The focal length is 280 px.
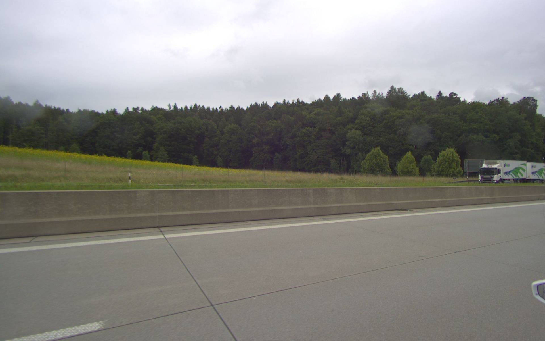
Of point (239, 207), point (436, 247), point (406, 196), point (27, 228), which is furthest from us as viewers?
point (406, 196)

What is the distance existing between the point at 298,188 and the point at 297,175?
26803 millimetres

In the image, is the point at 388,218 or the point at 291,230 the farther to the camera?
the point at 388,218

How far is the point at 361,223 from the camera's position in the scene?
8.10 metres

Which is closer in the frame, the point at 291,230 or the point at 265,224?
the point at 291,230

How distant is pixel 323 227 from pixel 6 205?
24.0ft

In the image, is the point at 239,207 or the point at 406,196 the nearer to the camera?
the point at 239,207

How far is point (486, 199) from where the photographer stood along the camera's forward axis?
16.4 meters

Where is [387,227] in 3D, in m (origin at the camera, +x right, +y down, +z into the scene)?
(3.11, 1.44, 7.70)

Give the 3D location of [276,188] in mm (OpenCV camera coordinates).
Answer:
(62, 522, 9481)

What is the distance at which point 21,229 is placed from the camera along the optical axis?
6.15 m

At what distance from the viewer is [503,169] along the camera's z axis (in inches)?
1699

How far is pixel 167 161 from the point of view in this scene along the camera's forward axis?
58075 mm

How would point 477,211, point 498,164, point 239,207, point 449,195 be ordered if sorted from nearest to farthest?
point 239,207
point 477,211
point 449,195
point 498,164

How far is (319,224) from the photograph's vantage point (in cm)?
797

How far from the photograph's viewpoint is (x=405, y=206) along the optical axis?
1253 cm

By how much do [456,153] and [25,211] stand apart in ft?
251

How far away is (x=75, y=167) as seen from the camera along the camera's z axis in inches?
1246

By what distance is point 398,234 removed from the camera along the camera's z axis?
6814 millimetres

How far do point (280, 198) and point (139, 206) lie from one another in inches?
170

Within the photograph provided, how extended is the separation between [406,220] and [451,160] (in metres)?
66.8

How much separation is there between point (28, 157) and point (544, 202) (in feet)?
167

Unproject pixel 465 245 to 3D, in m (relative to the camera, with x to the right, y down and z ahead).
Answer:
(3.99, 1.47, 5.83)
